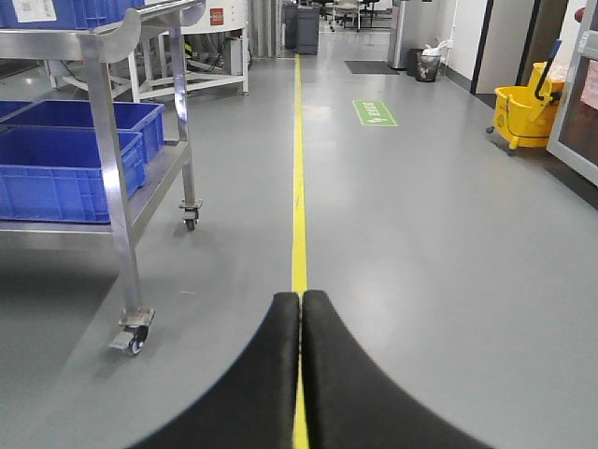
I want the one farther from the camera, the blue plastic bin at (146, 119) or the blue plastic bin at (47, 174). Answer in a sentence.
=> I'd go with the blue plastic bin at (146, 119).
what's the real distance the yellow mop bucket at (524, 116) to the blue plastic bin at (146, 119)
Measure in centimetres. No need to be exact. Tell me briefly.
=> Roughly 227cm.
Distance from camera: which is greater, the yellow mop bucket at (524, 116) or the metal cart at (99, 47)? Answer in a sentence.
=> The yellow mop bucket is the more distant one.
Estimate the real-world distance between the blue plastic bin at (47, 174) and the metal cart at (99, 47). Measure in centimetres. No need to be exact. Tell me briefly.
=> 42cm
